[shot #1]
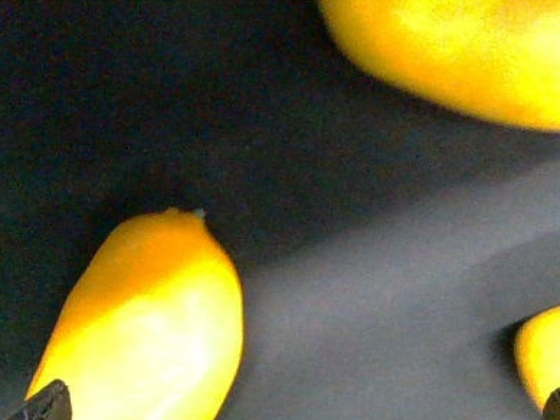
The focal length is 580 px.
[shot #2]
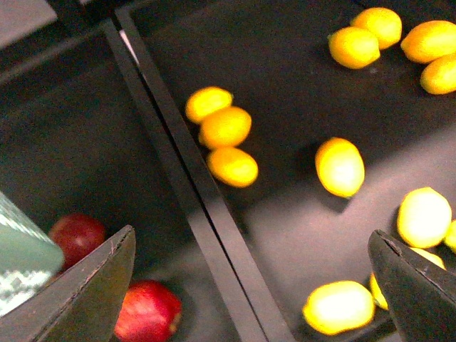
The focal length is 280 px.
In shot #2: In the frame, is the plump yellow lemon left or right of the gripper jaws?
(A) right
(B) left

A

